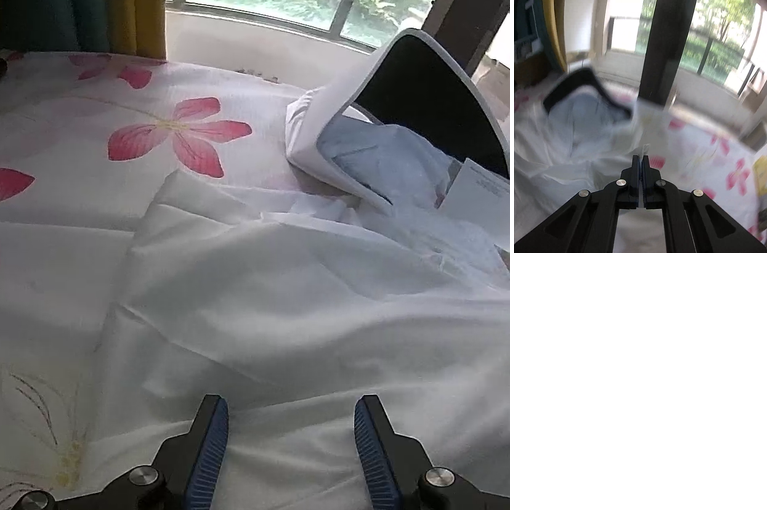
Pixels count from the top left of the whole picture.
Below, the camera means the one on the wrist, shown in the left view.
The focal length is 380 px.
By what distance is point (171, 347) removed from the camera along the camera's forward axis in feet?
0.433

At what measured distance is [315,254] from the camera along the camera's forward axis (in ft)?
0.557

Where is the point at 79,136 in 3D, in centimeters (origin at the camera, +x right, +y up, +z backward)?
(-11.3, 7.8, -21.7)

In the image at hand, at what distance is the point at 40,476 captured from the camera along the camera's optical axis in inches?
3.64

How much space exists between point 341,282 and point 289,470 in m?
0.086

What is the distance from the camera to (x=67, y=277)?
14.8 cm

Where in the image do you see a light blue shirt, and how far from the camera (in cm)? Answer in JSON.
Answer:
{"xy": [388, 168], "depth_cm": 23.6}

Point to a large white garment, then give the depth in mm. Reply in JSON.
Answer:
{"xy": [326, 297], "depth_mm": 158}

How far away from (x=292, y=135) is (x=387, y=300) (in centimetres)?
15.3

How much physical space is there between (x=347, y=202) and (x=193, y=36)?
1.605 metres

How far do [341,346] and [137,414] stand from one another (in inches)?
3.13

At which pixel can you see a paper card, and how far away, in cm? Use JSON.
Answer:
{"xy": [480, 199], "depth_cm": 26.2}

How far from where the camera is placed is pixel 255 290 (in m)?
0.153

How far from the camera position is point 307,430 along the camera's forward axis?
11.7cm

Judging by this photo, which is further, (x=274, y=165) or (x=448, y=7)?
(x=448, y=7)

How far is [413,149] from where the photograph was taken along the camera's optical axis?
276 millimetres

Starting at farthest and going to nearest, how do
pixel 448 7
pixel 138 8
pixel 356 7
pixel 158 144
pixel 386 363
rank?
pixel 356 7, pixel 448 7, pixel 138 8, pixel 158 144, pixel 386 363

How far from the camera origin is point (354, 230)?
7.23 inches

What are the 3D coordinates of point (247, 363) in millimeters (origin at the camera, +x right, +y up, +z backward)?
(-3, -38, -130)

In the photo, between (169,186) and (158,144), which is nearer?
(169,186)
